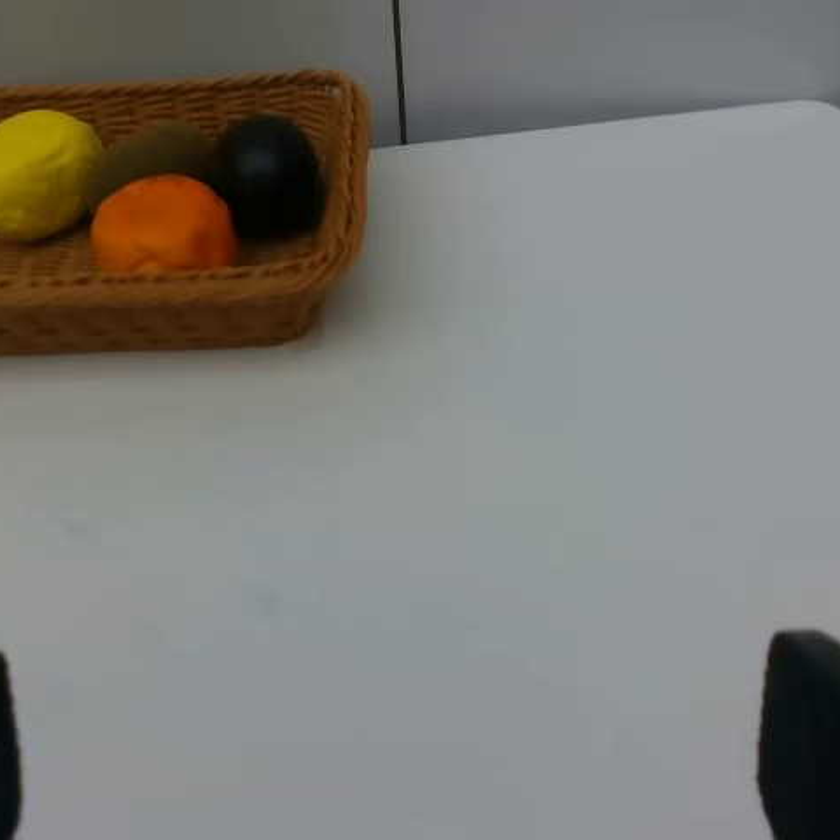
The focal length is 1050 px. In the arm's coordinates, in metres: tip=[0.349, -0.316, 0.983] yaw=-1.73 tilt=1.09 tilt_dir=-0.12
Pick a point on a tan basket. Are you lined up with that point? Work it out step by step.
Tan basket: at (93, 307)
Spot straight below the gripper: below the picture
Gap right in the picture ≈ -0.140 m
Gap up in the picture ≈ 0.312 m
Picture right, in the arm's axes = (cos(yaw), sin(yaw)) = (cos(-1.73), sin(-1.73)) = (-0.159, -0.987)
Picture up, in the arm's axes = (-sin(yaw), cos(yaw)) = (0.987, -0.159)
Move = gap right × picture right + gap up × picture up = -0.140 × (-0.159, -0.987) + 0.312 × (0.987, -0.159) = (0.330, 0.089) m
Goal = tip + move = (0.349, -0.316) + (0.330, 0.089) = (0.679, -0.227) m
Length of the move = √(0.330² + 0.089²) = 0.342 m
Lined up (within 0.02 m)? 0.342 ≥ 0.02, so no
